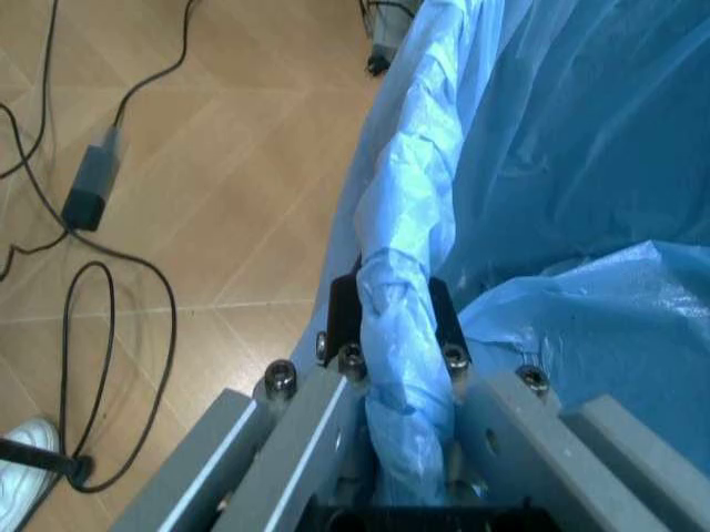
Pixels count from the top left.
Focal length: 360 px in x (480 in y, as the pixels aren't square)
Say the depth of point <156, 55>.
830 mm

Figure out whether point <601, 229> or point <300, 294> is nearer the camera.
Point <601, 229>

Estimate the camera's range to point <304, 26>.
911 mm

